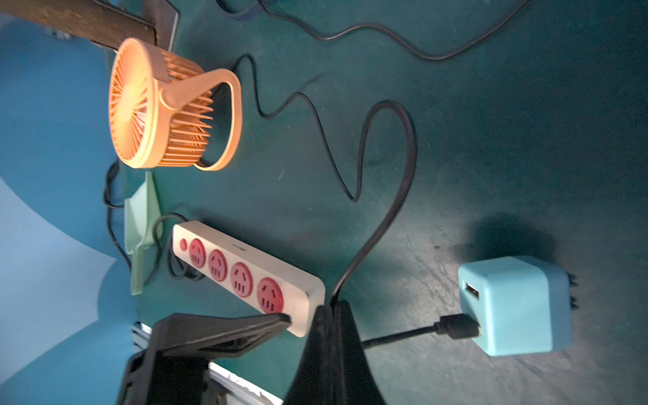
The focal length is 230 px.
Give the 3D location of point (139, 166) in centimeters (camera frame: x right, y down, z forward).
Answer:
(-20.6, -2.7, 25.3)

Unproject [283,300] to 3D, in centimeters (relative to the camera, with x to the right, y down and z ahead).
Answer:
(-3.9, 9.7, 21.9)

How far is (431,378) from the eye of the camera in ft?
0.589

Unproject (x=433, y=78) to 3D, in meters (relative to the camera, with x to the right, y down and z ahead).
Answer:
(0.081, -0.078, 0.168)

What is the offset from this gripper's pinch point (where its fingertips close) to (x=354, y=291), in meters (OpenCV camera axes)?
(0.024, 0.036, 0.118)

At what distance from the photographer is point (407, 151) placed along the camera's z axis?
17.9cm

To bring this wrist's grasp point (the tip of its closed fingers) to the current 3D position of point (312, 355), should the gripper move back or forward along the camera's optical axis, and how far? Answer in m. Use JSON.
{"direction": "back", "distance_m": 0.026}

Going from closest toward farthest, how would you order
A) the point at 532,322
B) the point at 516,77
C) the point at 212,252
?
the point at 532,322
the point at 516,77
the point at 212,252

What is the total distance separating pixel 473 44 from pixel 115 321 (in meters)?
0.850

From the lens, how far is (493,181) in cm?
15.2

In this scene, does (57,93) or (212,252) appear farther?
(57,93)

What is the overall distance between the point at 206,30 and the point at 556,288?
432 millimetres

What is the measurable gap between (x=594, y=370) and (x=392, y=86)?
0.209 meters

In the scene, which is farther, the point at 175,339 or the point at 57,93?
the point at 57,93

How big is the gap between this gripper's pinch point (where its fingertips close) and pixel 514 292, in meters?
0.087

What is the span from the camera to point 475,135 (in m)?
0.156

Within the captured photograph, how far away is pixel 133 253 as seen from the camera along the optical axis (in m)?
0.468

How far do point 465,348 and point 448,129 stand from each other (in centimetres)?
14.9

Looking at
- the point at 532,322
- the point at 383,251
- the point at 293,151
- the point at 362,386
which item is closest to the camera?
the point at 362,386

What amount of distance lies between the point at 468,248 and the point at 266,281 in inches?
7.08

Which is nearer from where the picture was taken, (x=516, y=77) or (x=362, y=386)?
(x=362, y=386)

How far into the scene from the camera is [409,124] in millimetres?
178

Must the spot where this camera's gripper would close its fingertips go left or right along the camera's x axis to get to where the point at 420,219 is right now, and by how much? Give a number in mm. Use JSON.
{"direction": "right", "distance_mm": 71}

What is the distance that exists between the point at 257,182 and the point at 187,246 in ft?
0.468

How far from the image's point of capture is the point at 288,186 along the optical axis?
251mm

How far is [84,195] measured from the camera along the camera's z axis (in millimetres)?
554

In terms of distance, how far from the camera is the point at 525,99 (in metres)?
0.141
